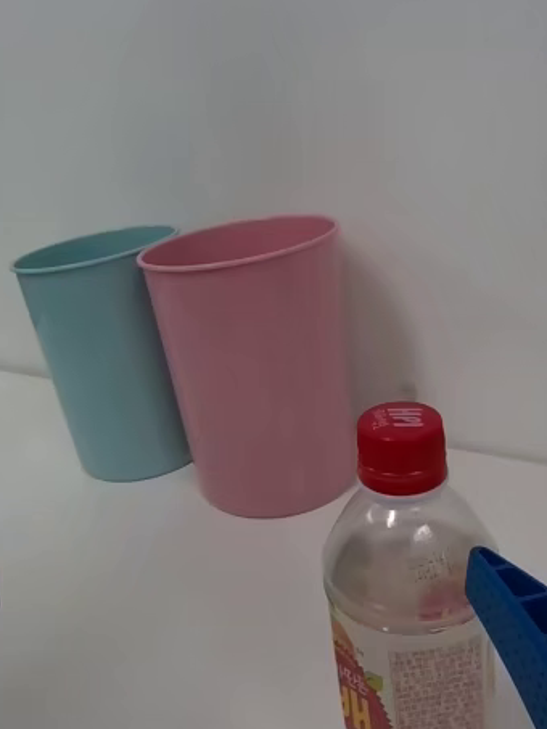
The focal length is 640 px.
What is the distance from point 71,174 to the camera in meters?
0.729

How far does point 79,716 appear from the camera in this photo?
0.367 metres

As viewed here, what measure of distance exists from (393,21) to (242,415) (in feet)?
1.035

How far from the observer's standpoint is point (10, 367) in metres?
0.980

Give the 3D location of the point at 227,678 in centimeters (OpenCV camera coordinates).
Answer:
(-2.8, 19.5, 38.2)

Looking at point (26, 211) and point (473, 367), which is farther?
point (26, 211)

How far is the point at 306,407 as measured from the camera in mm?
503

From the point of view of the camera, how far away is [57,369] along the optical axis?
0.592 m

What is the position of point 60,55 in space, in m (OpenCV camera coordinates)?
(-0.226, -0.328, 0.667)

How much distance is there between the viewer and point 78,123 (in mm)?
692

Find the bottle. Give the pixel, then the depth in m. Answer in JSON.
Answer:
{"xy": [415, 679], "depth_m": 0.233}

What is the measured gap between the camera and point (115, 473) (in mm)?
620

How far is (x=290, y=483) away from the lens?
52.1cm

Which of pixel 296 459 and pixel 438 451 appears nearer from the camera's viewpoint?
pixel 438 451

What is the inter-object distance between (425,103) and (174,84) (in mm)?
246

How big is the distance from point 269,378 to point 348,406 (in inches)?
3.69

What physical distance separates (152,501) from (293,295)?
0.248 m

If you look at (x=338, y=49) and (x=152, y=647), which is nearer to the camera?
(x=152, y=647)
